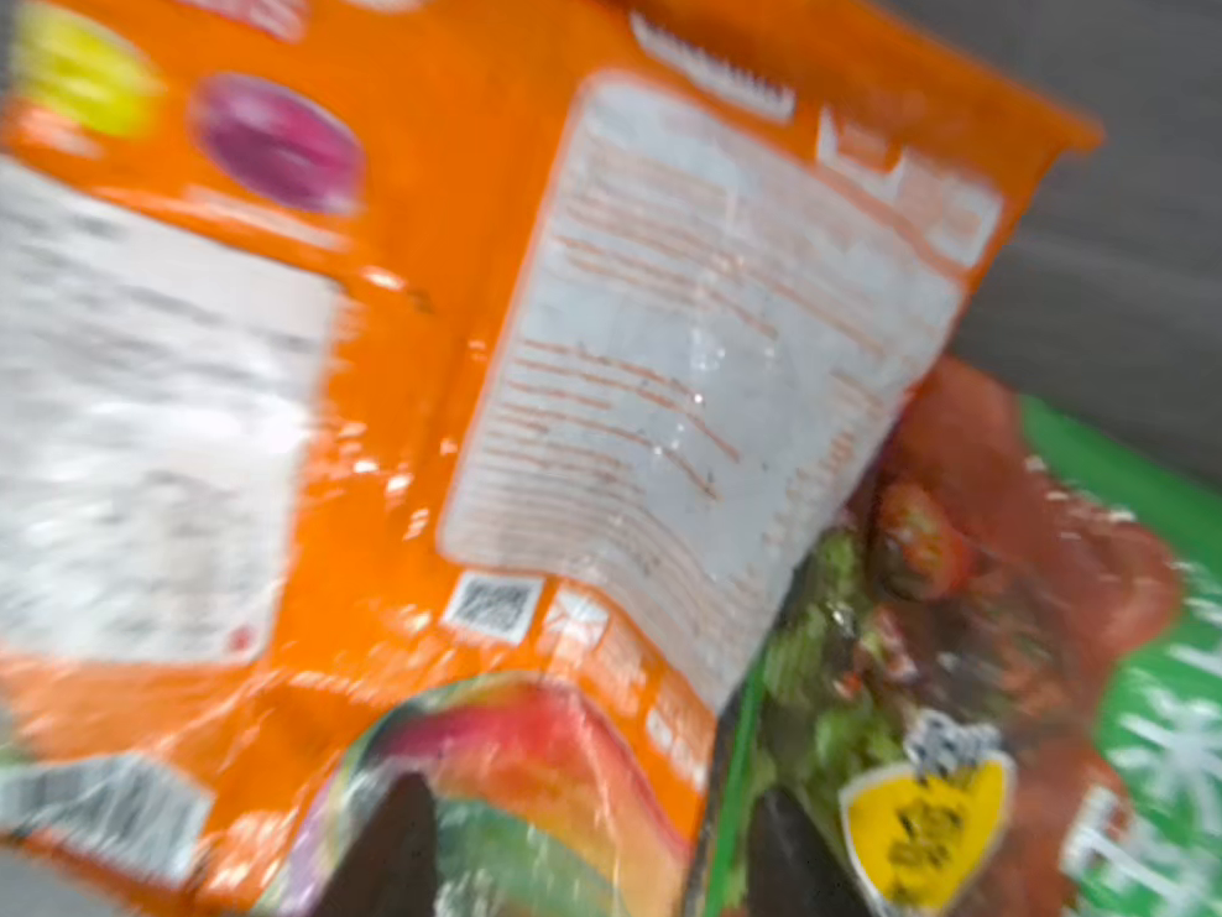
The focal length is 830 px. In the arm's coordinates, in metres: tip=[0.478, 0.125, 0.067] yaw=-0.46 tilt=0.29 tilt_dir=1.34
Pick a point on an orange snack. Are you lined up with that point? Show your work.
Orange snack: at (437, 321)
Going straight down, the gripper lands at: (597, 707)
Gap right in the image ≈ -0.018 m
Gap up in the image ≈ 0.051 m
Image right, in the arm's axes = (cos(yaw), sin(yaw)) = (cos(-0.46), sin(-0.46)) = (0.896, -0.444)
Image up, in the arm's axes = (-sin(yaw), cos(yaw)) = (0.444, 0.896)
Move = gap right × image right + gap up × image up = -0.018 × (0.896, -0.444) + 0.051 × (0.444, 0.896) = (0.007, 0.054) m
Goal = tip + move = (0.478, 0.125) + (0.007, 0.054) = (0.485, 0.179) m
Length of the move = √(0.007² + 0.054²) = 0.054 m
Lined up (within 0.02 m)? 0.054 ≥ 0.02, so no
